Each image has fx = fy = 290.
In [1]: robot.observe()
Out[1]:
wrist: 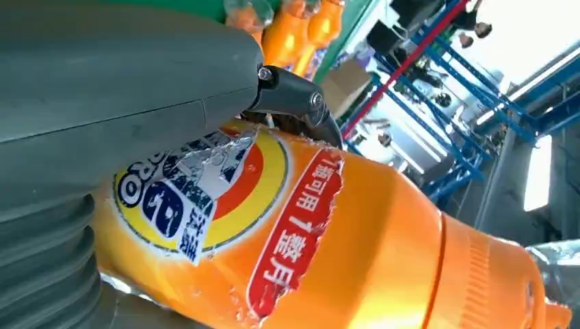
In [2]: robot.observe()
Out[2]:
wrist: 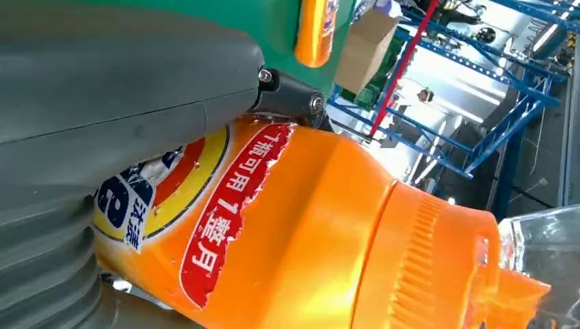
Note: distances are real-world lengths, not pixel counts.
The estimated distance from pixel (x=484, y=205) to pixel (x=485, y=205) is 1.7 cm.
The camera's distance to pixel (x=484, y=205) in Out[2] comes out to 306.0 cm.
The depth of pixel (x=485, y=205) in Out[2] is 306.1 cm.
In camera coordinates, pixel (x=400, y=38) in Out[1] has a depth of 95.9 cm.
